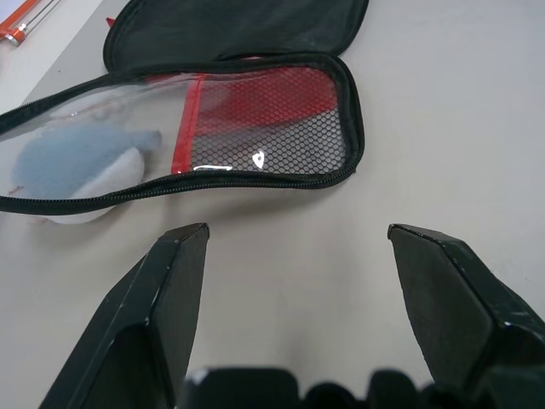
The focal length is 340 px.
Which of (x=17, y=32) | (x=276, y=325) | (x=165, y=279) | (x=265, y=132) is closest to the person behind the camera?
(x=165, y=279)

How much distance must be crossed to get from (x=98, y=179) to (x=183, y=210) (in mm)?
59

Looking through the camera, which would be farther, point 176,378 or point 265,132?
point 265,132

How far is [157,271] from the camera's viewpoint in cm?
6.8

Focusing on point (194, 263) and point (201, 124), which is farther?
point (201, 124)

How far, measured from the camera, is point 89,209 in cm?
18.2

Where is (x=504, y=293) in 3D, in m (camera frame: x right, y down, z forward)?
(0.044, 0.017, 0.063)

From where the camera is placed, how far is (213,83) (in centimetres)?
25.4

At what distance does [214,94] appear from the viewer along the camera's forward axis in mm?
247

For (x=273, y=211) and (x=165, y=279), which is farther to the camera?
(x=273, y=211)

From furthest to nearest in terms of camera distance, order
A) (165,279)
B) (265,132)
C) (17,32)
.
(17,32)
(265,132)
(165,279)

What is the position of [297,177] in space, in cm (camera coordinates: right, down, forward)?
(1.4, -1.6, 18.9)

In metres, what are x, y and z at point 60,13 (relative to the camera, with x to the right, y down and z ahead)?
(-0.295, -0.269, 0.461)

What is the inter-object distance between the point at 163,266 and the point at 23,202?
164 millimetres

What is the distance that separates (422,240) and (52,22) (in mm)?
570

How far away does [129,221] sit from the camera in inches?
8.71

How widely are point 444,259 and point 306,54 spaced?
0.210 metres

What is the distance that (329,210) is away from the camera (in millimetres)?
184

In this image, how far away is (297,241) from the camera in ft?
0.582

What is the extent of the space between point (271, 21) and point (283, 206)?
0.572 ft

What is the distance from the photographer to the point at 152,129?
0.247 metres

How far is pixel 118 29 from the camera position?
35.3cm
